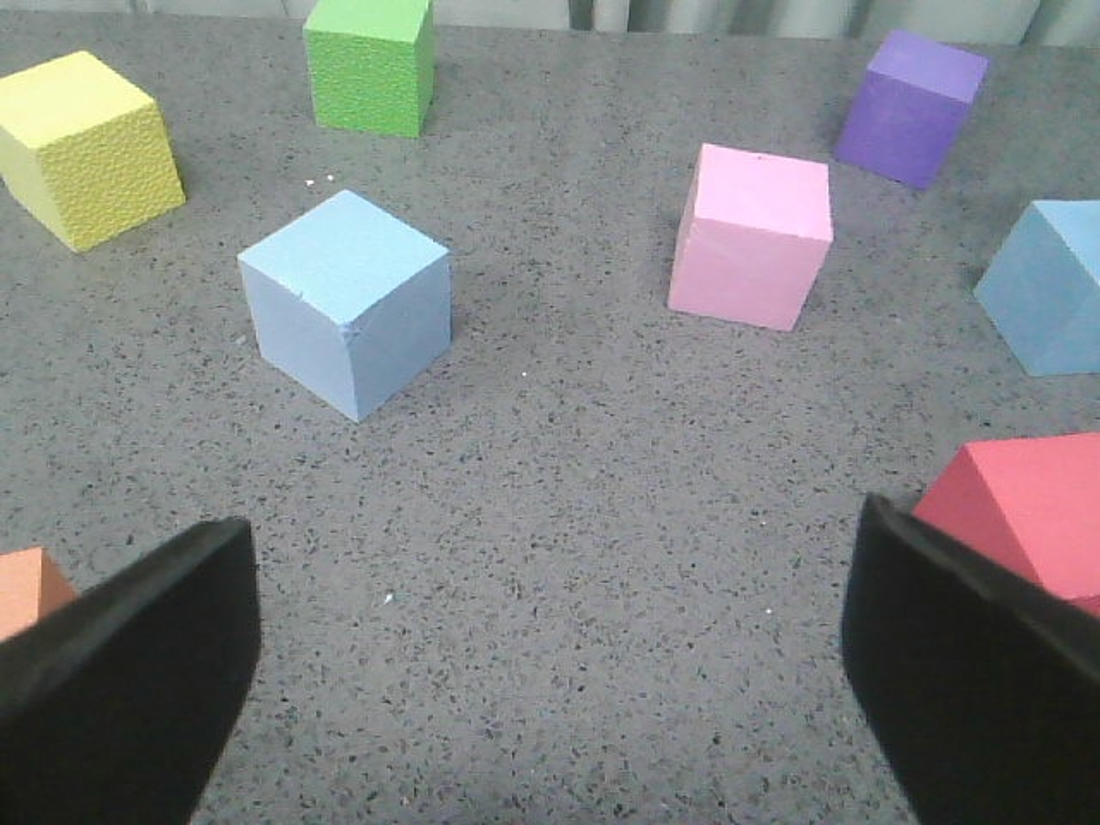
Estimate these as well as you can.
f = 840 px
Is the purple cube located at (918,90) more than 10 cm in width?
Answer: No.
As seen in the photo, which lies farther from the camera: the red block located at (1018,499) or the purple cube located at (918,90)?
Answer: purple cube
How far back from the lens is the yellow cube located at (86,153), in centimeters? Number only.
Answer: 38.5
